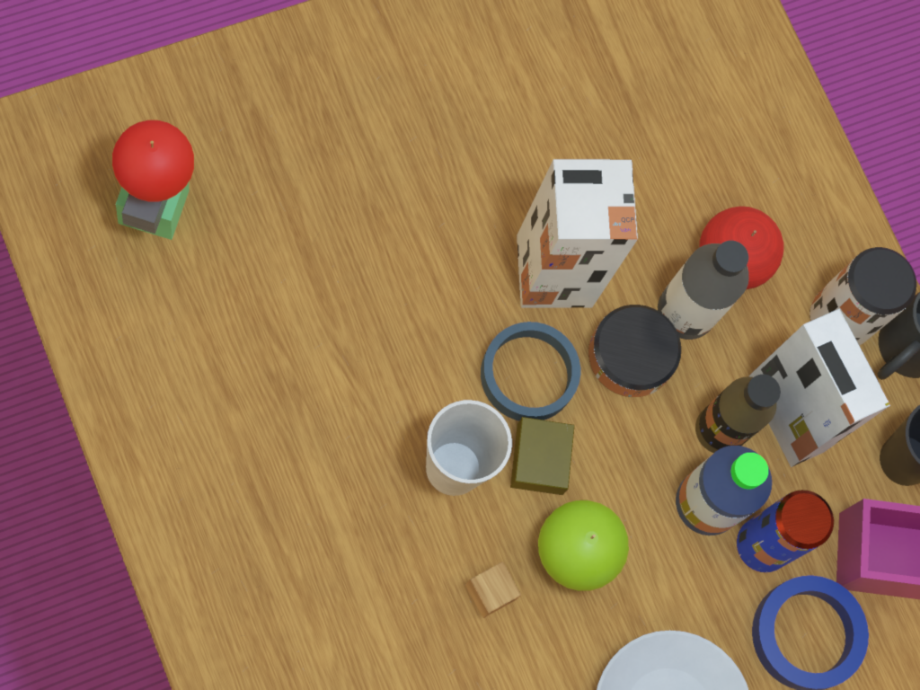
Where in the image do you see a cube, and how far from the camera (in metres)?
(492, 589), 1.666 metres

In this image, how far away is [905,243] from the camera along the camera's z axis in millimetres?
2647

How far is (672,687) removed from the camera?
5.558 feet

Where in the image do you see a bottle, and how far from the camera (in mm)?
(705, 288), 1679 mm

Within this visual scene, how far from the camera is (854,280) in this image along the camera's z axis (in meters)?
1.70

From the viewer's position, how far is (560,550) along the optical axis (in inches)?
65.05

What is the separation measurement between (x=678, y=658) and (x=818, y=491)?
0.22m

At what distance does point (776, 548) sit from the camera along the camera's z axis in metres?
1.65

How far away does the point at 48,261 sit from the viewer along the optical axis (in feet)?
5.69

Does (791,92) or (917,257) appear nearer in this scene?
(791,92)

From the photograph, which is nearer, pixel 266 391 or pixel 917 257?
pixel 266 391

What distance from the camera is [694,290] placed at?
5.535ft

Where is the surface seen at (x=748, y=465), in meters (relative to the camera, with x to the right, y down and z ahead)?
(0.252, 0.106, 1.614)

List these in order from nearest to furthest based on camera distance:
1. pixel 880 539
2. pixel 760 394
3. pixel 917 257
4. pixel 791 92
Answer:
pixel 760 394 → pixel 880 539 → pixel 791 92 → pixel 917 257

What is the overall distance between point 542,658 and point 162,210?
0.54 metres

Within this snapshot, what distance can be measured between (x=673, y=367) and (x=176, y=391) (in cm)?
46.7

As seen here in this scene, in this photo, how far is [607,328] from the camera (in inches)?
68.94

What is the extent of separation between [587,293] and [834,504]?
0.31 meters

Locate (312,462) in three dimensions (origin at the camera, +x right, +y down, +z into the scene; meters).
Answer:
(-0.137, 0.109, 1.713)
